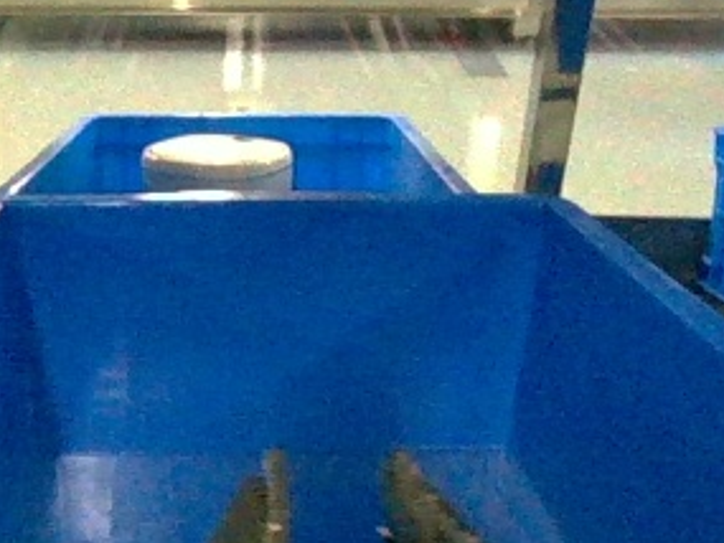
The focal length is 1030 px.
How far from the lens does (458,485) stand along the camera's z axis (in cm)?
62.6

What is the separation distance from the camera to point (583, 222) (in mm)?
591

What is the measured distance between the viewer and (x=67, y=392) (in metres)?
0.617

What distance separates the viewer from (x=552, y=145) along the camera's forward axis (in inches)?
40.03

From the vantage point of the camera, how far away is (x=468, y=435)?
2.175 ft

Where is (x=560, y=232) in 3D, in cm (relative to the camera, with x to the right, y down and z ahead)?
(11.0, -2.2, 59.6)

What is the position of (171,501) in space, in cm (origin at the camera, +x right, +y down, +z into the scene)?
(-11.3, 13.6, 59.2)

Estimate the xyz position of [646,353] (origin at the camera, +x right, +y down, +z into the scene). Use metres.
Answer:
(0.128, 0.038, 0.485)

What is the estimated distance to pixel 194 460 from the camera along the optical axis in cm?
63.2

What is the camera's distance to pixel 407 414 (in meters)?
0.653

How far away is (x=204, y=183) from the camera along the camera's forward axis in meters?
0.898

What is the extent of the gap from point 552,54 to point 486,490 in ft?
1.621

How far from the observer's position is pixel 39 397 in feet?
1.996
